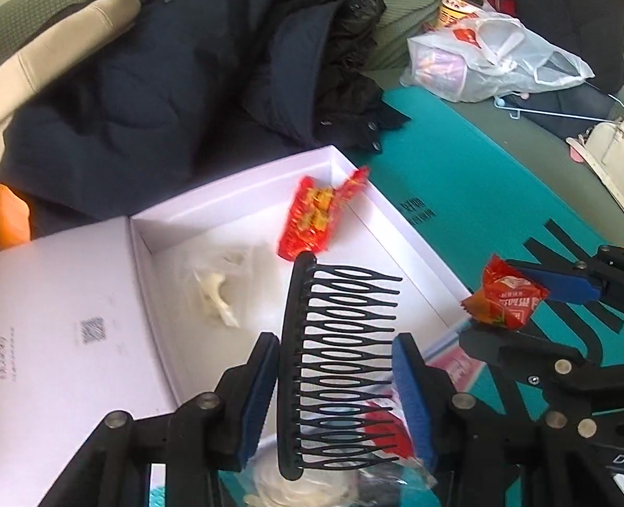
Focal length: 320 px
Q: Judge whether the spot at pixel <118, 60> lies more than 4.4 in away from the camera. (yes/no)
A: yes
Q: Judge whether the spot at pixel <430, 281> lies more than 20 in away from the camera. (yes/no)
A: no
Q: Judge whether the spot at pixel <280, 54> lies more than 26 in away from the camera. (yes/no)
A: no
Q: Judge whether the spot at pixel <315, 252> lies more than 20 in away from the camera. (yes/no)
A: no
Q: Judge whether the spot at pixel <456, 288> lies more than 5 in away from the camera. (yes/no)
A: yes
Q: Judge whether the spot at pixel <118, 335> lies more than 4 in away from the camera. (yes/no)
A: yes
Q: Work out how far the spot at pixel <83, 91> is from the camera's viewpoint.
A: about 8.2 in
